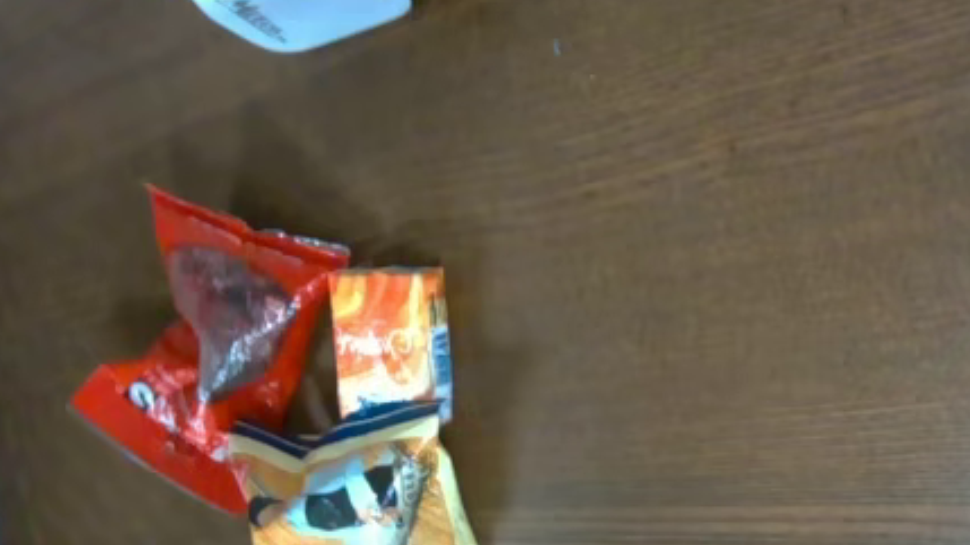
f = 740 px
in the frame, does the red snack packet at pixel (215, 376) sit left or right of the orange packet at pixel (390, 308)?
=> left
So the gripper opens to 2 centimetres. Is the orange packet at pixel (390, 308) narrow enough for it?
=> Nope
